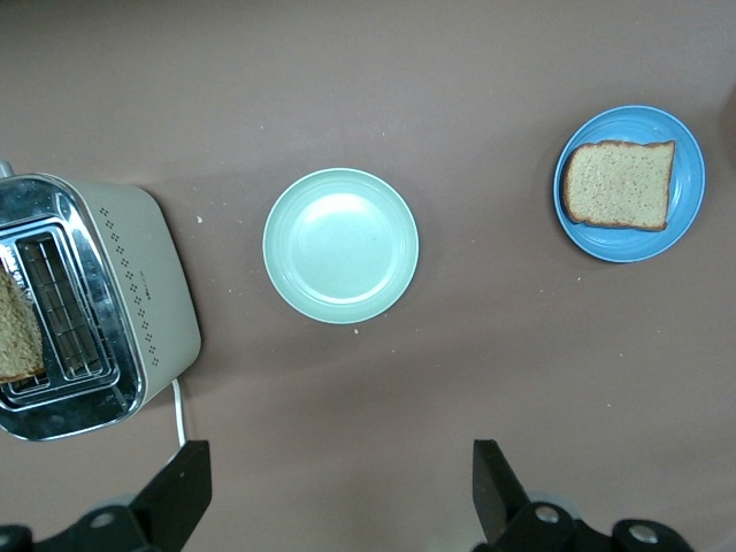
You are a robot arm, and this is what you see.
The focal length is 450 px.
Which item is narrower across in real life, the mint green plate @ x=340, y=238 or the bread slice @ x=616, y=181?
(A) the mint green plate
(B) the bread slice
Answer: B
To bring the blue plate @ x=633, y=123 to the toaster, should the robot move it toward the left or the right side of the image?
(A) left
(B) right
Answer: A
is the blue plate @ x=633, y=123 less than 8 cm across
(A) No
(B) Yes
Answer: A
The bread slice stays put; if you carried the mint green plate @ x=340, y=238 there, would you move it right or left across the image?
(A) right
(B) left
Answer: A
To reach the blue plate @ x=633, y=123, which vertical direction in the picture must the toaster travel?
(A) up
(B) down
Answer: A
